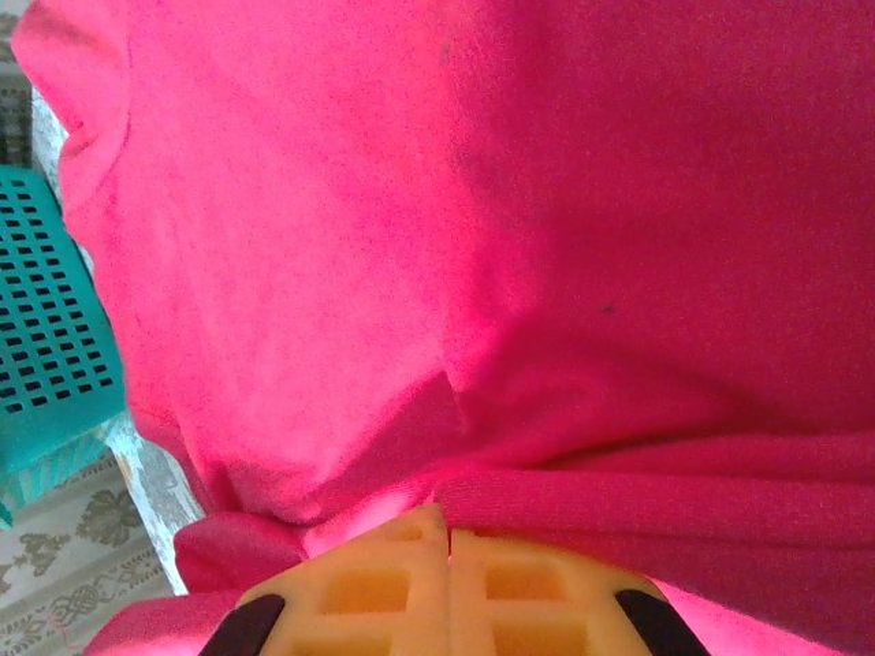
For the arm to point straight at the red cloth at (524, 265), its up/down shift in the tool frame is 3.7 cm up.
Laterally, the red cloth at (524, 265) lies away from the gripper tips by 1.6 cm right.
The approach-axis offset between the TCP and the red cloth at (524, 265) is 3.5 cm.
